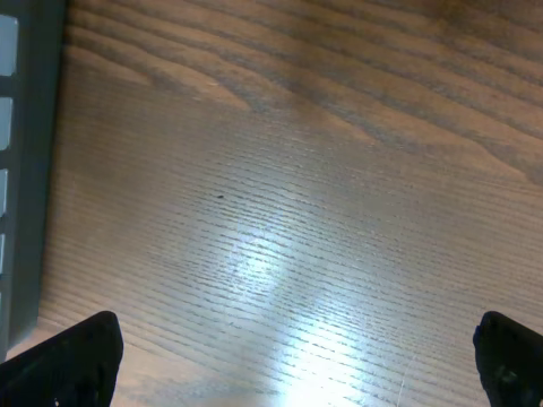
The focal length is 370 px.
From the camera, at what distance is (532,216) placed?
19.8cm

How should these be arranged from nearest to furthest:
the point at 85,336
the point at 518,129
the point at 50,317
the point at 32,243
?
1. the point at 85,336
2. the point at 518,129
3. the point at 32,243
4. the point at 50,317

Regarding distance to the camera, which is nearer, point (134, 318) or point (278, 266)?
point (278, 266)

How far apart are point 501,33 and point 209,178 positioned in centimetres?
17.7

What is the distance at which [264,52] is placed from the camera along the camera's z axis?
204mm

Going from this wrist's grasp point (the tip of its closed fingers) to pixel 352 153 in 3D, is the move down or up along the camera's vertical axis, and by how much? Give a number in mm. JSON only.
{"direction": "up", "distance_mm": 63}

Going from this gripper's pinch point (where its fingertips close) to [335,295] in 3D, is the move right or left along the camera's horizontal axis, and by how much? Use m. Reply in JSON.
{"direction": "right", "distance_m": 0.035}

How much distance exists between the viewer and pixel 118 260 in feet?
0.82

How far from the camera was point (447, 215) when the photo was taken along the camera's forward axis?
0.21 m

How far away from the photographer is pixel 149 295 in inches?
9.90

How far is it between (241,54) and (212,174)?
7.1 cm

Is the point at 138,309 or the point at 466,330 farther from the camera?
the point at 138,309

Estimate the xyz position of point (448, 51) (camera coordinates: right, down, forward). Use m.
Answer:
(0.093, -0.080, 0.187)

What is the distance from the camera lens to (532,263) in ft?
0.67

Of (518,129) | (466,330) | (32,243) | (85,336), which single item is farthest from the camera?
(32,243)

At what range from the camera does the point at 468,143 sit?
0.641ft

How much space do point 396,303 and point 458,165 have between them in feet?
0.30

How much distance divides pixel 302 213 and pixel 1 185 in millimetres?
163

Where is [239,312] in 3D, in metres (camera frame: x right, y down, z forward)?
(-0.021, 0.072, 0.243)

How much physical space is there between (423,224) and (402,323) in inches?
2.60

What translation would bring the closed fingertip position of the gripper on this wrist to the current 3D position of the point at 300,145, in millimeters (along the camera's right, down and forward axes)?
(12, -68, 117)

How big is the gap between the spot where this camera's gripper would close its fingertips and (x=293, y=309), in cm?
14.5

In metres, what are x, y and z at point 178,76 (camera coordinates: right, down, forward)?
(-0.054, -0.073, 0.215)

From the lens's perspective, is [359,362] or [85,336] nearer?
[85,336]

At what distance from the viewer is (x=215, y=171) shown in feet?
0.73

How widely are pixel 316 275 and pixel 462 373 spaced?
0.374ft

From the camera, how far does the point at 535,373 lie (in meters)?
0.07
